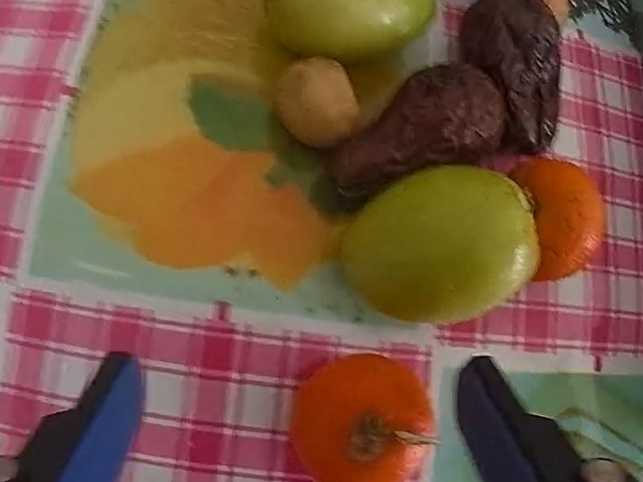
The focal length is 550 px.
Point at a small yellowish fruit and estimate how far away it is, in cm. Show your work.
Position in the image: (317, 100)
Edges: (292, 64), (340, 140)
Size in pixels = sqrt((340 - 292)**2 + (140 - 64)**2) = 90 px
Physical size ~ 2.5 cm
Depth = focal length * physical size / size in pixels = 550 * 2.5 / 90 = 15.3 cm
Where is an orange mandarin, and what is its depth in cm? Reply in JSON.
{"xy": [362, 423], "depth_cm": 11.6}
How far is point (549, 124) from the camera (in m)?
0.16
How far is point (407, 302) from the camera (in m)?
0.13
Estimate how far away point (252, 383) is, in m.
0.14
